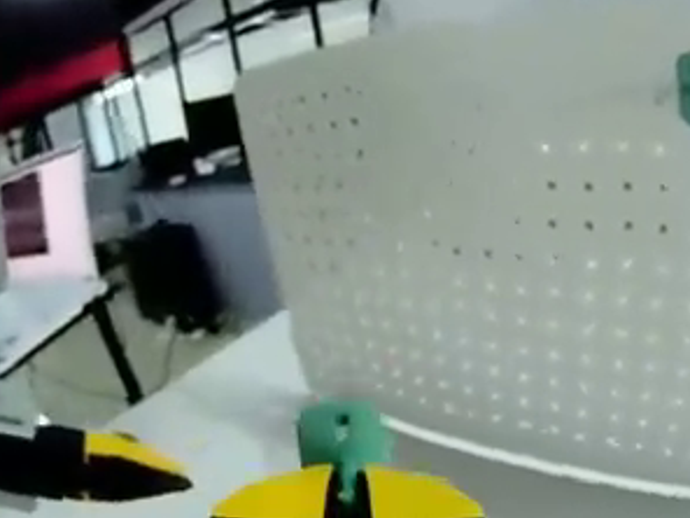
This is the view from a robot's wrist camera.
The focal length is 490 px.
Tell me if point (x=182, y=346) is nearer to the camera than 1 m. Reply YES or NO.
NO
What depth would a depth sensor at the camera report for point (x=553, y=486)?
Around 0.369 m.
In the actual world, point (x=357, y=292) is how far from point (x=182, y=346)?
approx 2.290 m
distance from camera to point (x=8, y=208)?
About 0.836 m from the camera.
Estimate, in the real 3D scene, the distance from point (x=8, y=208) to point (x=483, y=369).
I get 0.935 m.
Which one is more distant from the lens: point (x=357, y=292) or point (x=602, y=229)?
Point (x=357, y=292) is more distant.
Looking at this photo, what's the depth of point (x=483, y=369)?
About 0.395 m.
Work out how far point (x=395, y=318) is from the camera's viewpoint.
Somewhere near 0.436 m.
